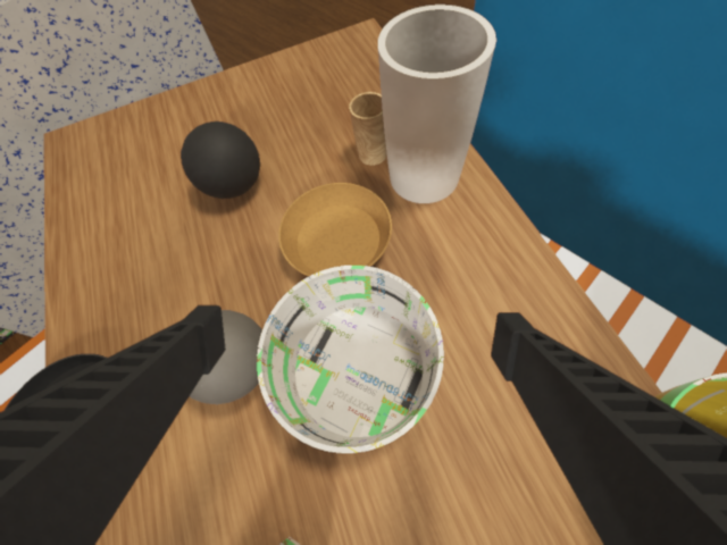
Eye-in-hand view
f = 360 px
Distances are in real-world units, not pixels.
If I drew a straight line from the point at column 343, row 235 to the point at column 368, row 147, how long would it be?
0.09 m
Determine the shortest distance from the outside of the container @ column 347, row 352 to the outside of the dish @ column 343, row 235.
0.01 m
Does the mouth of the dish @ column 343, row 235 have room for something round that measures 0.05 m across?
Yep
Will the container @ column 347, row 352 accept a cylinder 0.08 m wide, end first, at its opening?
Yep
